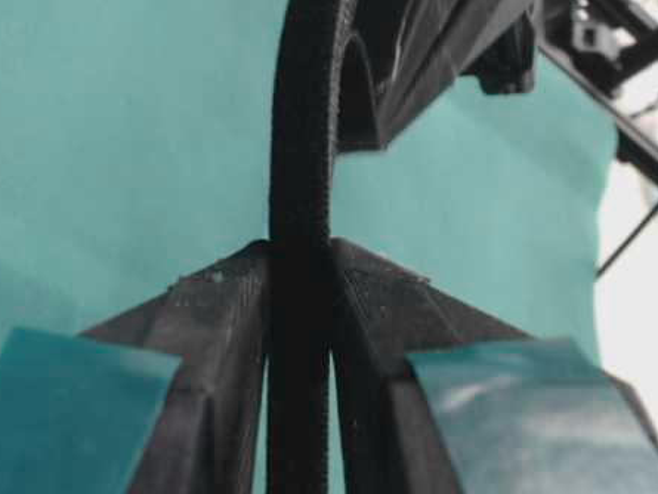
So how far away from us is the spot at column 17, row 77 in this picture, in centimetres? 36.8 centimetres
So how far away from us is the Velcro near column 303, row 102 in this picture, in centimetres? 14.5 centimetres
So how far away from us is the spot at column 148, row 108 in this picture, in centimetres? 40.8 centimetres
So how far away from us is the spot at column 584, row 144 in this picture, in centimetres? 66.0 centimetres
So how far away from us is the spot at column 73, row 203 in this picture, in centimetres? 35.9 centimetres
So how far away from us is the spot at column 181, row 253 in this picture, in centimetres? 38.2 centimetres
How far is the spot at column 410, row 160 from where the picture was taken, in centimetres? 51.9 centimetres
